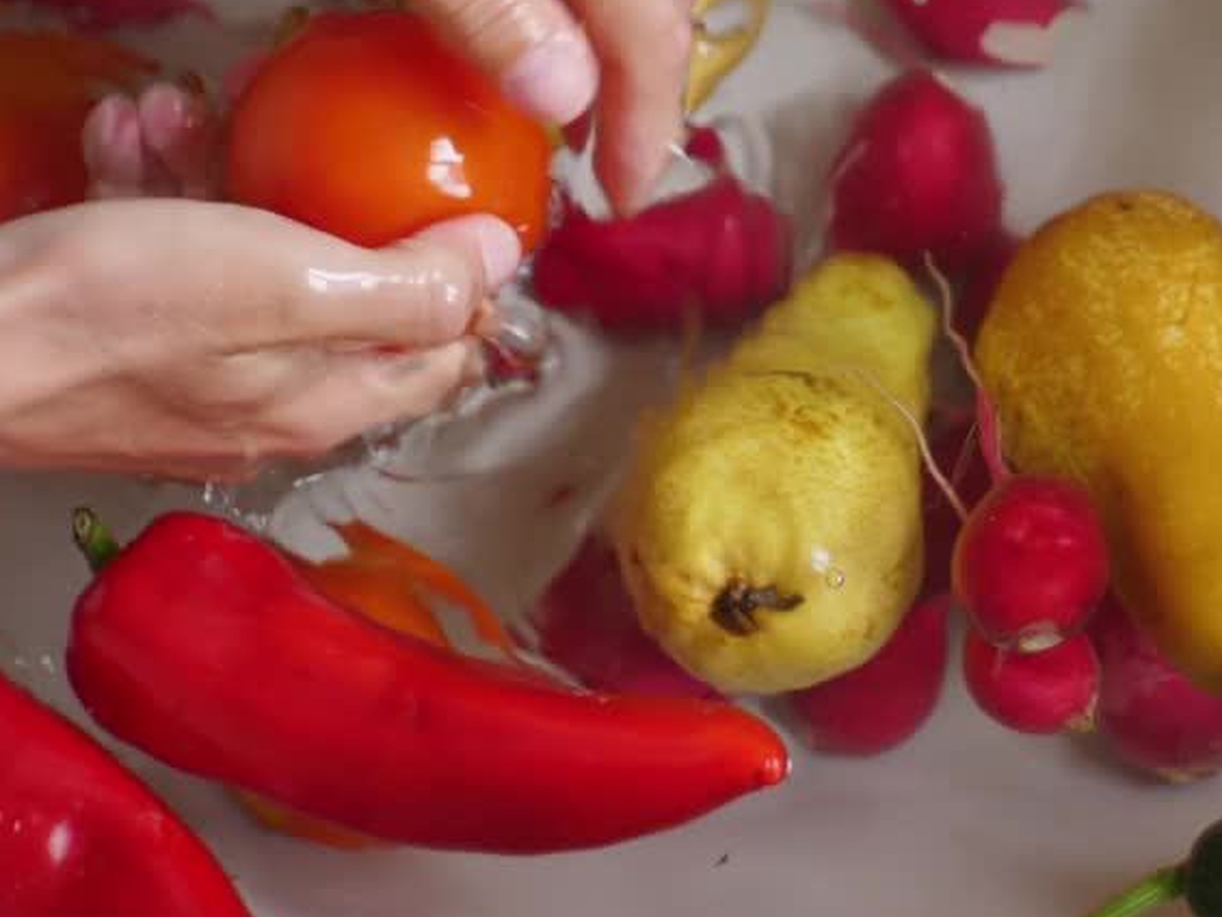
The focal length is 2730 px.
For this image, determine the depth of the long red pepper seen at (381, 706). Answer: 54.4 cm.
For this image, determine the depth of the spot at (444, 154). Answer: 53.4 cm.
For this image, determine the depth of the spot at (814, 517). Answer: 55.2 cm.
For this image, determine the depth of the submerged fruit seen at (1160, 424). Answer: 56.7 cm.
For this image, determine the depth of the spot at (1156, 699). Answer: 59.2 cm.
